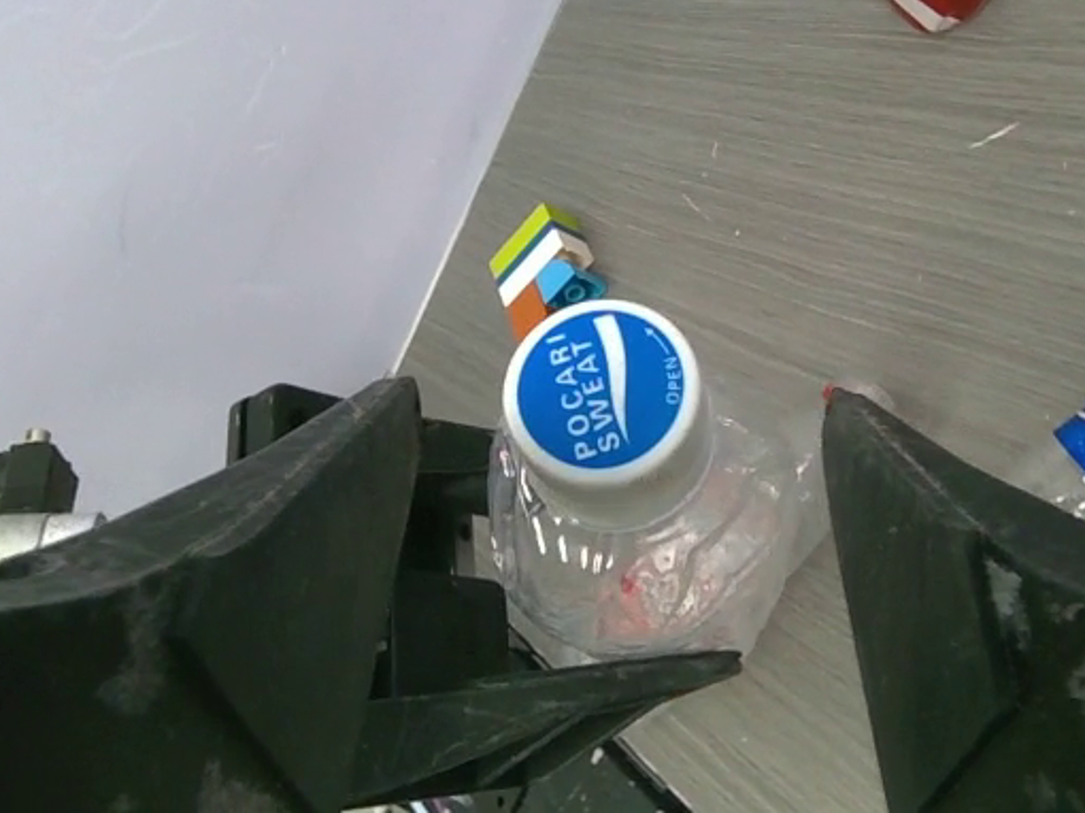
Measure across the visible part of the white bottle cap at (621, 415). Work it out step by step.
Physical size ~ 2.8 cm
Opposite edges: (505, 415), (703, 415)
Size in pixels = 703 - 505 = 198 px
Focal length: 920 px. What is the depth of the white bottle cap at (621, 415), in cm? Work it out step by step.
Distance = focal length * physical size / size in pixels = 920 * 2.8 / 198 = 13.0 cm
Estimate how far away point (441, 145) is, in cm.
83.4
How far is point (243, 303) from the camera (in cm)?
76.2
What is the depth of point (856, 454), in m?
0.124
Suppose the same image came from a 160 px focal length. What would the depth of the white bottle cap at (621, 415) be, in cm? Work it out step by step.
Distance = focal length * physical size / size in pixels = 160 * 2.8 / 198 = 2.3 cm
